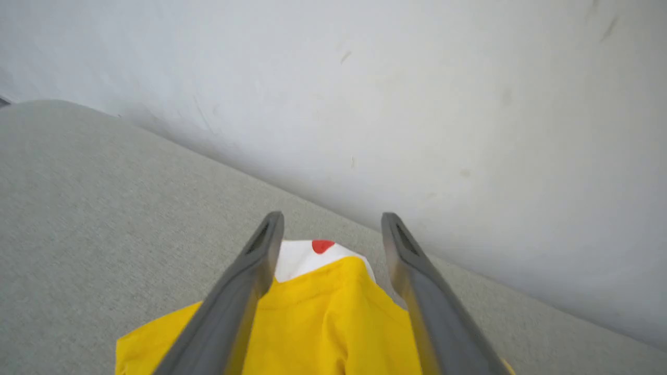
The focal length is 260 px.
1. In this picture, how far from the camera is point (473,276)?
The image puts point (473,276) at a depth of 242 mm.
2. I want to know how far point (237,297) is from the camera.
From where the picture was taken, point (237,297) is about 69 mm away.
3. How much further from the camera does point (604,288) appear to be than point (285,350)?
Compared with point (285,350), point (604,288) is farther from the lens by 96 mm.
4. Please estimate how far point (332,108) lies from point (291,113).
Between point (332,108) and point (291,113), the distance is 58 mm.
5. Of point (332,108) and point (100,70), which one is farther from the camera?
For point (100,70) versus point (332,108), the deeper object is point (100,70).
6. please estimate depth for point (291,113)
The z-distance from the camera to point (291,113) is 302 mm.
